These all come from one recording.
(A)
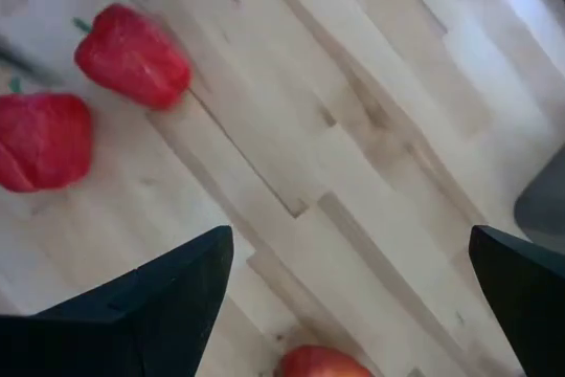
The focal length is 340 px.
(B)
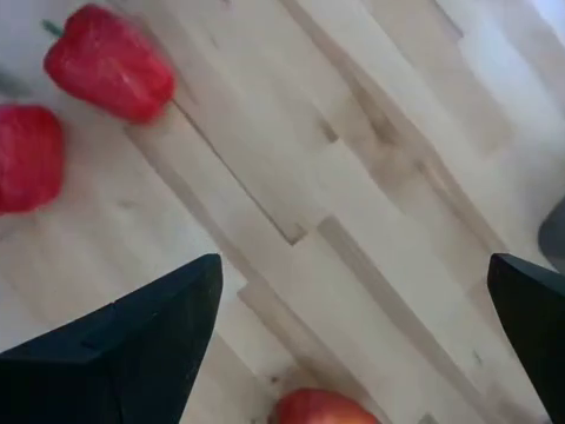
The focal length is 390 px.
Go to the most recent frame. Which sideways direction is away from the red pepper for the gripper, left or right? right
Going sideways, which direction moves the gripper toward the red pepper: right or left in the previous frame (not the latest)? left
